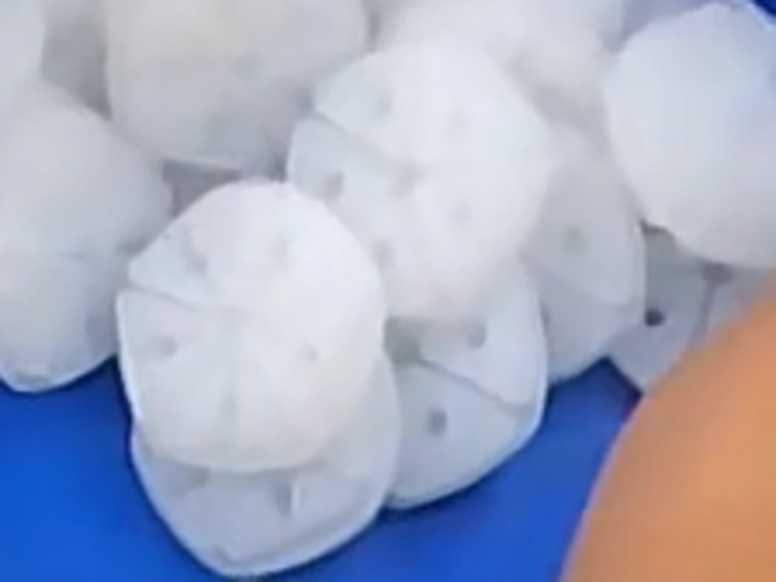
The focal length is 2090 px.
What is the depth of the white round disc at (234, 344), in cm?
28.0
